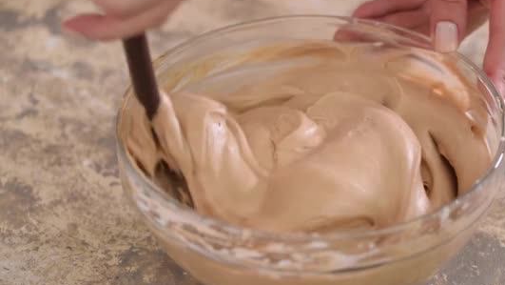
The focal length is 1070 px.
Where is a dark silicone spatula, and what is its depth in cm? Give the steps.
Location: (151, 108)
Edge pixels: (132, 37), (178, 199)
Apparent span = √((178 - 132)² + (199 - 37)²) = 168 px
True span ≈ 10.2 cm
Depth = focal length × true span / apparent span = 1070 × 10.2 / 168 = 65.0 cm
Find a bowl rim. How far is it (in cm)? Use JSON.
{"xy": [301, 237], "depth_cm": 58.4}
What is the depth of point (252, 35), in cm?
77.5
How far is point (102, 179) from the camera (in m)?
0.792
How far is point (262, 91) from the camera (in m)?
0.763
